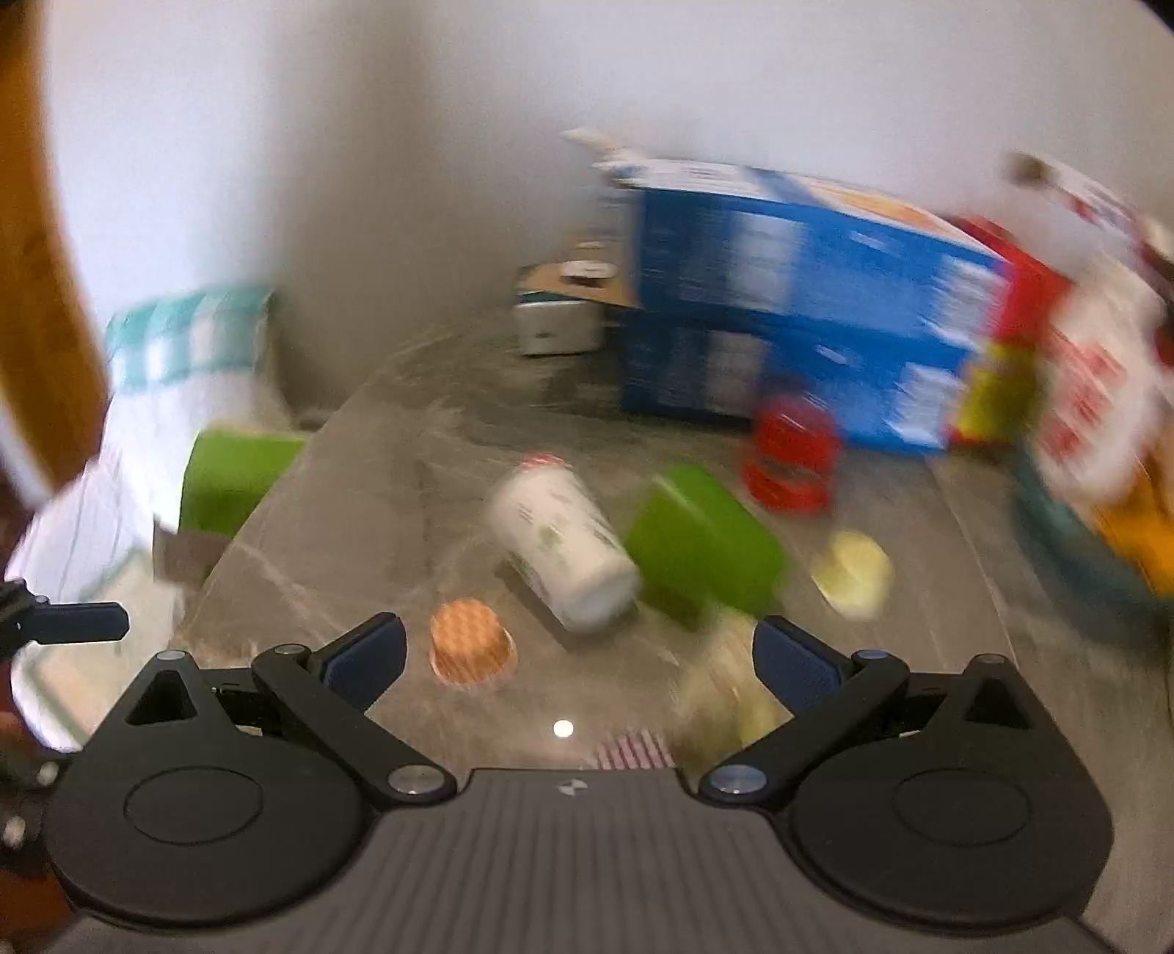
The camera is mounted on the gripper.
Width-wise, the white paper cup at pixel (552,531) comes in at 60 mm.
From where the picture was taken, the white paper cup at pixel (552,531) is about 307 mm away.
